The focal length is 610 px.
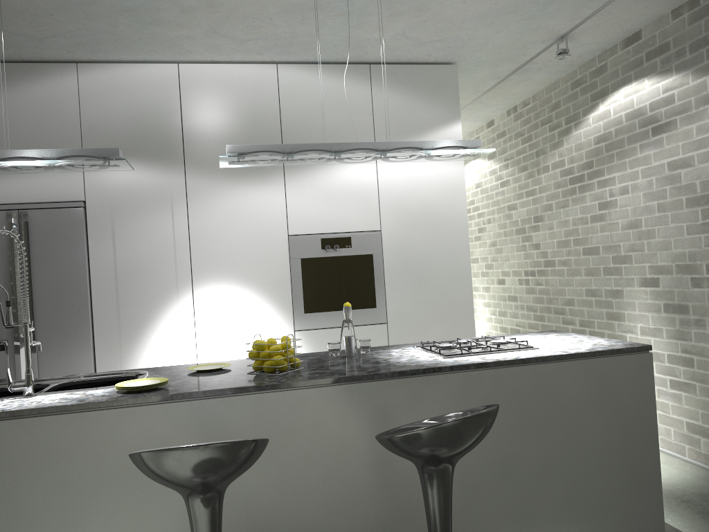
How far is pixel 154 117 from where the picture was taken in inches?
170

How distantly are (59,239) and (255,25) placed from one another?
1926 mm

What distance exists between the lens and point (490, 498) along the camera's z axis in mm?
2740

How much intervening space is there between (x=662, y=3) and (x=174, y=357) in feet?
13.1

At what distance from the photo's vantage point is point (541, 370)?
2.80 metres

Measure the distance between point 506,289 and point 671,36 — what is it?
10.5 feet

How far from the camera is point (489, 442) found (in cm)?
274

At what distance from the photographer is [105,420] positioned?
7.94 ft

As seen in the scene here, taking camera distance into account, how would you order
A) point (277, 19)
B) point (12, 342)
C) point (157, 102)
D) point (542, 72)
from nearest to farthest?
point (277, 19)
point (12, 342)
point (157, 102)
point (542, 72)

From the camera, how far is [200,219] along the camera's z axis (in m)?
4.36

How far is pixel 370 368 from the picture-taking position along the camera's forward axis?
9.09 feet

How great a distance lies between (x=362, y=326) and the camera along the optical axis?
458cm

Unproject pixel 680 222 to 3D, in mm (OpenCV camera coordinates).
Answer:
(2160, -291, 4070)

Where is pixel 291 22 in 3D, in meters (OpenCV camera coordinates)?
(-0.39, -1.52, 3.83)

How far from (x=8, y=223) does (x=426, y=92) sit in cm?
310

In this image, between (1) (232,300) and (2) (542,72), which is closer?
(1) (232,300)

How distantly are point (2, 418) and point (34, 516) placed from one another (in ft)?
1.30

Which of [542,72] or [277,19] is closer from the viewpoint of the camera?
[277,19]

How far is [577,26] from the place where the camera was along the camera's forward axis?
421 centimetres

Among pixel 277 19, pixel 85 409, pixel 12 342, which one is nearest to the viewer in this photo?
pixel 85 409

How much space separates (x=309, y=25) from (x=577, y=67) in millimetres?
2467

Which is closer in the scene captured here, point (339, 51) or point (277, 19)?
point (277, 19)

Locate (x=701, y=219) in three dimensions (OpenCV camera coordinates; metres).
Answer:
(2.20, -0.30, 3.89)
